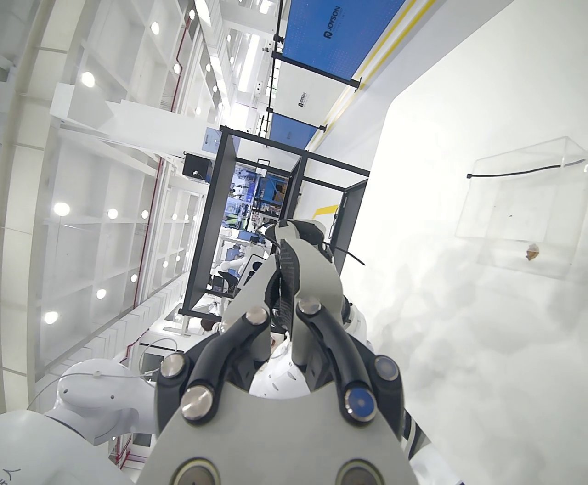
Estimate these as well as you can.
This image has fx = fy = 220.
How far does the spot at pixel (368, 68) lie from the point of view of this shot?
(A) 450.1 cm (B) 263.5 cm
(B)
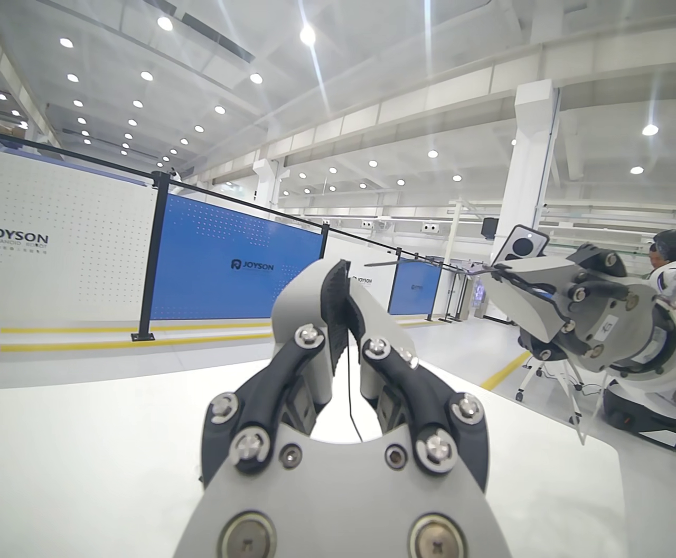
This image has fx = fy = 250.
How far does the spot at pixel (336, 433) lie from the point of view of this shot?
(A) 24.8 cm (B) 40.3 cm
(B)
